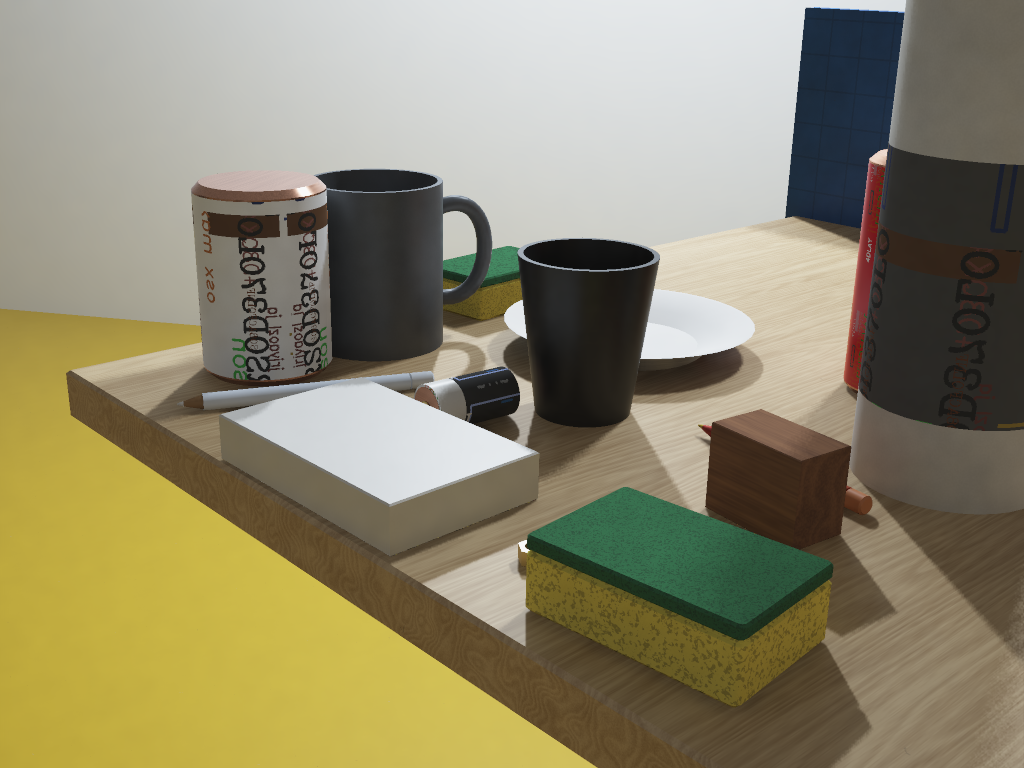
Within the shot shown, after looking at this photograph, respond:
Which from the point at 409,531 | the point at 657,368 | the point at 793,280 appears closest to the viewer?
the point at 409,531

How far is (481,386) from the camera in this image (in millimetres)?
613

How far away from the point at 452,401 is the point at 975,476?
0.25 m

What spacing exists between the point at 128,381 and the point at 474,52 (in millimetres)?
2474

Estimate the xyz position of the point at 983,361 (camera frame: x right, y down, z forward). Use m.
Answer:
(0.201, -0.010, 0.509)

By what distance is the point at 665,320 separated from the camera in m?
0.79

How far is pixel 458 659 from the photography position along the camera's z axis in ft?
1.49

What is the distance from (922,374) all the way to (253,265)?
13.63 inches

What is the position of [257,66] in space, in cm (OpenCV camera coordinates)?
(-66.7, -83.2, 313.5)

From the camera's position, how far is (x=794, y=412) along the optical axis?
2.128 ft

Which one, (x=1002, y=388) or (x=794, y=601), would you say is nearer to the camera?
(x=794, y=601)

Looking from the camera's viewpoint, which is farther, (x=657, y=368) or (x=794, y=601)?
(x=657, y=368)

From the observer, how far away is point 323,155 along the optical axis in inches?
125.06

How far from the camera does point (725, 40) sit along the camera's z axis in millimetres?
2867

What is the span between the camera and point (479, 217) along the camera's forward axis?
0.75 m

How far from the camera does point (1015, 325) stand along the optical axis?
0.50 metres

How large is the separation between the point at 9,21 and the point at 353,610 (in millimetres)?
2166
